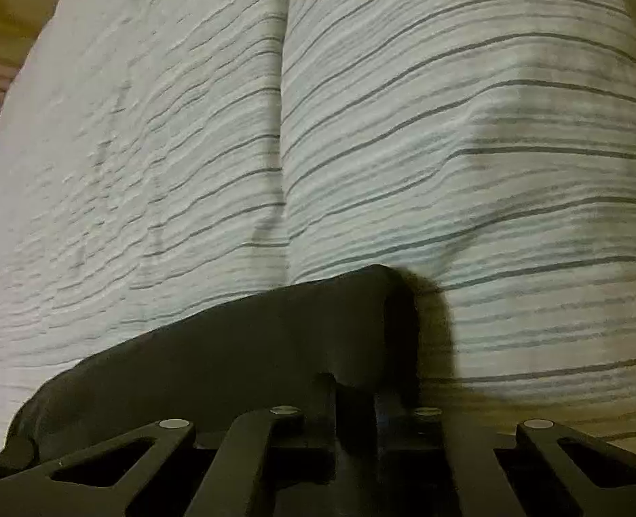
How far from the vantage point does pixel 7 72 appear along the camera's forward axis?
1847 millimetres

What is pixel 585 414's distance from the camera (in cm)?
13.7

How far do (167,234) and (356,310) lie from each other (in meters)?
0.240

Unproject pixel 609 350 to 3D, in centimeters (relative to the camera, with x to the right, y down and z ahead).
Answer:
(9.0, 2.9, 13.7)

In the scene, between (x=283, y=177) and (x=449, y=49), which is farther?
(x=283, y=177)

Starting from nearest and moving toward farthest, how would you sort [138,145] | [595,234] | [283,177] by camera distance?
[595,234], [283,177], [138,145]

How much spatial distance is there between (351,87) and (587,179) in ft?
0.379

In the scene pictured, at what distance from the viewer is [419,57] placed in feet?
0.616

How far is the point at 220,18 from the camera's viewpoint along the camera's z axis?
352 mm

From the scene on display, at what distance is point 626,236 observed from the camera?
0.468 feet

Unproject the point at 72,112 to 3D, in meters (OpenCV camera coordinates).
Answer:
(-0.354, -0.208, 0.643)

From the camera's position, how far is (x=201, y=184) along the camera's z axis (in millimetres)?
327

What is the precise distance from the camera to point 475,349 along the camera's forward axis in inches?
6.19

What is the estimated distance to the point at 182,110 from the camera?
0.369 meters

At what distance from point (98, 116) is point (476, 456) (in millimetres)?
589

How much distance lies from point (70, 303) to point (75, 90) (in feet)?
1.108

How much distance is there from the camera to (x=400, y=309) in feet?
0.519

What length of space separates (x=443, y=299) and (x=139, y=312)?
27.9cm

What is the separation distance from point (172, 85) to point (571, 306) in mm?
356

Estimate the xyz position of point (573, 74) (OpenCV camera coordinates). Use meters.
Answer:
(0.089, -0.066, 0.153)

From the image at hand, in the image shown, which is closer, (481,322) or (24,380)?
(481,322)

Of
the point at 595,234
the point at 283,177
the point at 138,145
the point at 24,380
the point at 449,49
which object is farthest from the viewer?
the point at 24,380
